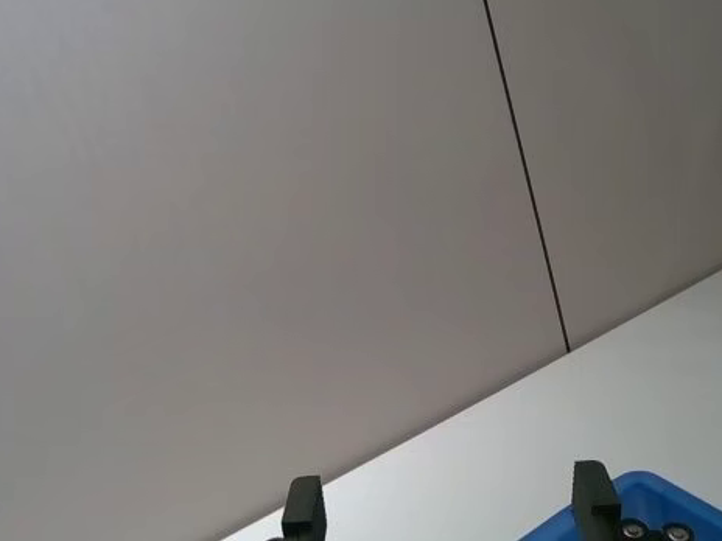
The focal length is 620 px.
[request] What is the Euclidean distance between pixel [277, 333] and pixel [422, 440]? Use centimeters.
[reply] Straight line: 16.9 centimeters.
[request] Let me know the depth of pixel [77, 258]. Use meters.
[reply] Maybe 0.458 meters.
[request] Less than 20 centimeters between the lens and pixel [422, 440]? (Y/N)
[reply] N
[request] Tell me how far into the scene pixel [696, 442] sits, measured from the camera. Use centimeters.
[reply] About 44.2 centimeters from the camera.
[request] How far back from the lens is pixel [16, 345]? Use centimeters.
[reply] Looks like 45.0 centimeters.
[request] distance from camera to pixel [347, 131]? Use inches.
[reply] Roughly 20.6 inches.
